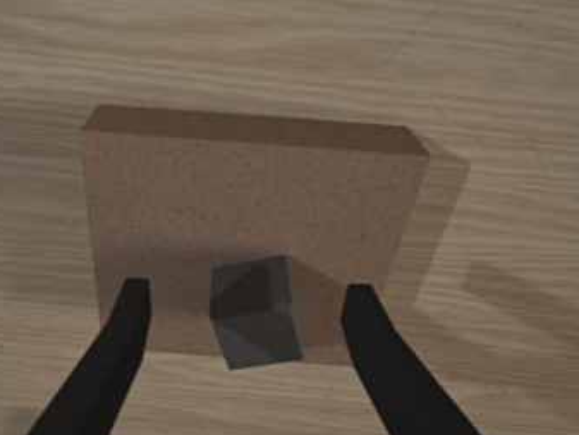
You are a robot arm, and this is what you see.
pixel column 33, row 272 camera range: 250 mm
the box at pixel column 241, row 210 z distance from camera: 203 mm
the cube at pixel column 255, row 313 distance from lens: 189 mm
pixel column 449, row 11 depth: 205 mm
pixel column 516, row 410 depth (from camera): 354 mm
sensor-to-pixel column 182, row 36 distance: 196 mm
